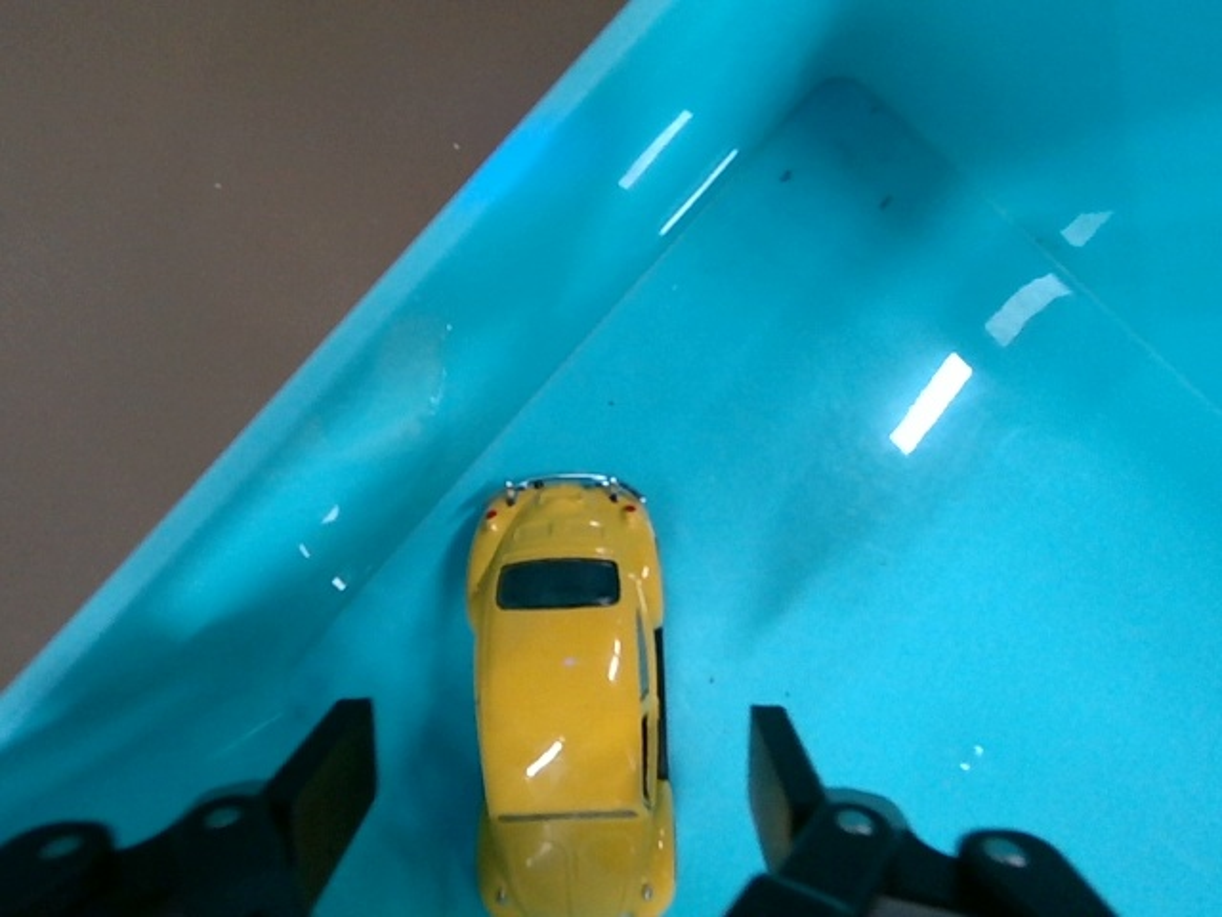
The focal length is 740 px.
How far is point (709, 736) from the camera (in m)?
0.190
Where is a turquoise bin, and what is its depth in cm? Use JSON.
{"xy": [917, 612], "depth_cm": 19.0}
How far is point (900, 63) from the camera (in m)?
0.179
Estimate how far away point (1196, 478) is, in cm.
19.0
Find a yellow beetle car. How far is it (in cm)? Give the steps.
Position in the image: (569, 650)
Edge pixels: (475, 701), (662, 694)
Size in pixels = sqrt((662 - 475)^2 + (701 - 694)^2) = 187 px
Physical size: about 4.0 cm
Distance from the camera = focal length * physical size / size in pixels = 740 * 4.0 / 187 = 15.8 cm
